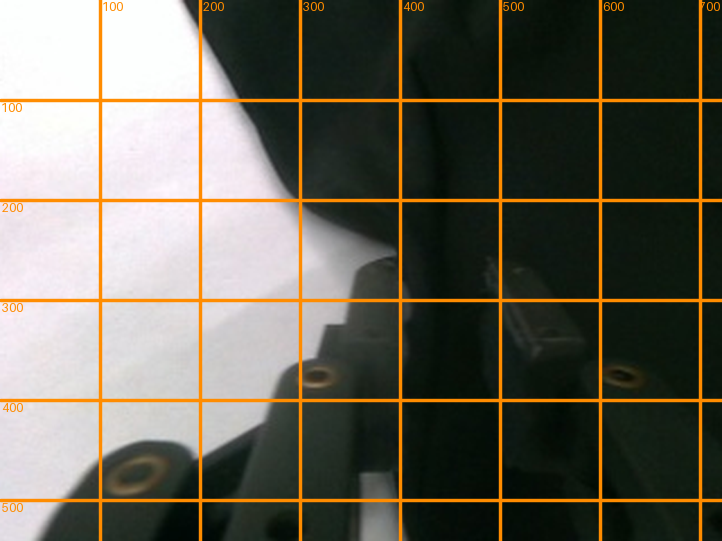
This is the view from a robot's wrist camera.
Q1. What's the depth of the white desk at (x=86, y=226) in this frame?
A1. 0.119 m.

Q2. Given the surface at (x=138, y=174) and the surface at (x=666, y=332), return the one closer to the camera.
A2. The surface at (x=666, y=332).

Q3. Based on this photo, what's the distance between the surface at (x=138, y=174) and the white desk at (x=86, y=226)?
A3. 0.017 m.

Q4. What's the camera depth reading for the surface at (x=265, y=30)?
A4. 0.127 m.

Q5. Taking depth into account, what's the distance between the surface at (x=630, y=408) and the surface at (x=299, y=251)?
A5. 0.080 m.

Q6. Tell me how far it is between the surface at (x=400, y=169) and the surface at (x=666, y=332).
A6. 0.067 m.

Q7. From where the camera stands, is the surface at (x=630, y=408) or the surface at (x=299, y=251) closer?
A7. The surface at (x=630, y=408).

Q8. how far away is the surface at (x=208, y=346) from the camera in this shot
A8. 0.110 m.

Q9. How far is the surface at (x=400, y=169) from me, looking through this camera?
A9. 0.105 m.

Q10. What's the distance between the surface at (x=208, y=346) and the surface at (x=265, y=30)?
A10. 0.080 m.

